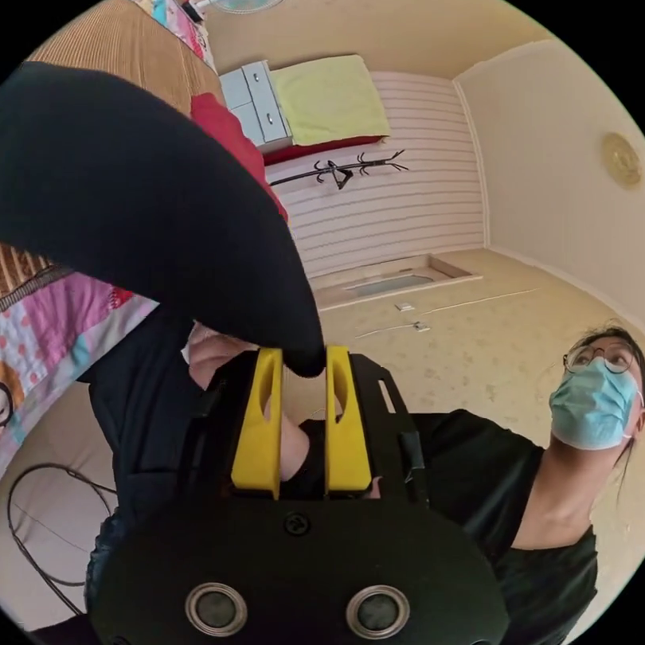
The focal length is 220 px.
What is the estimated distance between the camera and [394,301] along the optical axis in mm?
2050

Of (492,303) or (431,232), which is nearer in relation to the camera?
(492,303)

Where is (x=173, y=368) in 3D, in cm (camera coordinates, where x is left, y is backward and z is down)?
(27.1, -34.6, 7.8)

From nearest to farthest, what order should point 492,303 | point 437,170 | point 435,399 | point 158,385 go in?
point 158,385
point 435,399
point 492,303
point 437,170

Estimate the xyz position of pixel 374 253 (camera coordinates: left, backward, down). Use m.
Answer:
(-0.774, -3.229, -1.026)

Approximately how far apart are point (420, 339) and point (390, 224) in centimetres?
222.8

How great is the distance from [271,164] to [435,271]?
2.632 metres

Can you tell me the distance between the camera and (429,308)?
69.63 inches

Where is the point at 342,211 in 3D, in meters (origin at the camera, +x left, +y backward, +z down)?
(-0.290, -2.905, -1.527)

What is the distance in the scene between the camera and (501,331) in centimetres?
124.8

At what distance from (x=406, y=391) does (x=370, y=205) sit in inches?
105.83

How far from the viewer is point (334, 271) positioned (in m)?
3.334

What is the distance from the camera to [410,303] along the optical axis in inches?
75.85

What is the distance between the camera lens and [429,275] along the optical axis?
112.34 inches

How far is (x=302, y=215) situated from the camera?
289.4 cm

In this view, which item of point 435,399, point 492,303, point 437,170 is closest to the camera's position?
point 435,399

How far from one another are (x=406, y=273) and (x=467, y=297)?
147.0 centimetres

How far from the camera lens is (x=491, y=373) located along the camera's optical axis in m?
0.973

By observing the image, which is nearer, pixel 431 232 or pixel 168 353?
pixel 168 353

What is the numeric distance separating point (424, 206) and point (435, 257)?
2.509 ft

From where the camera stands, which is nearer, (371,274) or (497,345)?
(497,345)

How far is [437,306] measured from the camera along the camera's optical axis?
5.744 feet

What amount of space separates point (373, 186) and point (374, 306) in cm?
185.8
